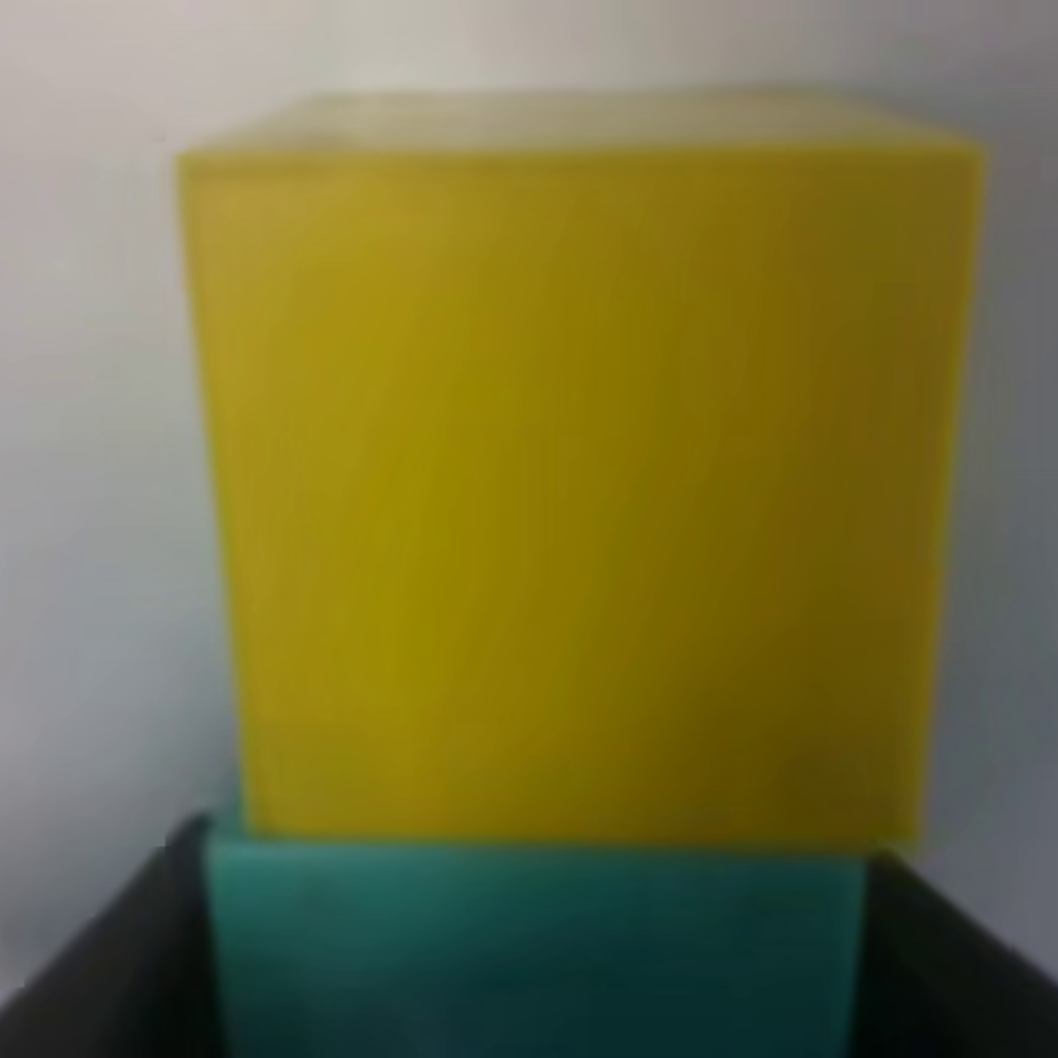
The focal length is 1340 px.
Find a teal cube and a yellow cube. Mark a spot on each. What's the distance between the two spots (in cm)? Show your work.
Teal cube: at (536, 948), depth ~ 9.7 cm
Yellow cube: at (580, 461), depth ~ 8.4 cm
Offset across the image ~ 3.4 cm
Depth offset = 9.7 - 8.4 = 1.3 cm
Total distance = sqrt(offset across the image**2 + depth offset**2) = sqrt(3.4**2 + 1.3**2) = 3.6 cm
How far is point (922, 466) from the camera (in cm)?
8.4
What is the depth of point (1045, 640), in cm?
12.7
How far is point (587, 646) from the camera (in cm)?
8.8
